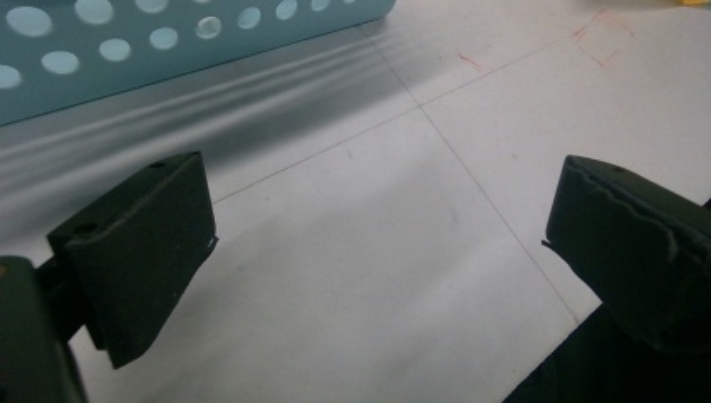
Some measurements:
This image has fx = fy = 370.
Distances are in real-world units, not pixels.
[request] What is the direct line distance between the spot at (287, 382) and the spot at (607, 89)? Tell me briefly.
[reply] Somewhere around 21.0 centimetres.
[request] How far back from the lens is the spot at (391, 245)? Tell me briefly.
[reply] 13.4 centimetres, roughly.
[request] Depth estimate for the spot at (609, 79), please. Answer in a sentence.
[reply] The depth is 19.6 centimetres.
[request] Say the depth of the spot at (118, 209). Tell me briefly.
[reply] Roughly 6.3 centimetres.
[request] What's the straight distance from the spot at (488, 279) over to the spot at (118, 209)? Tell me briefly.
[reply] Straight line: 12.2 centimetres.
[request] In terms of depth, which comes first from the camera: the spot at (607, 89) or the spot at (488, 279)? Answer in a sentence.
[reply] The spot at (488, 279) is closest.
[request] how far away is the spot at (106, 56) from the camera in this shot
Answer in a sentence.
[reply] The camera is 11.5 centimetres from the spot at (106, 56).
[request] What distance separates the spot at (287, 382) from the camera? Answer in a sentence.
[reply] It's 11.1 centimetres away.
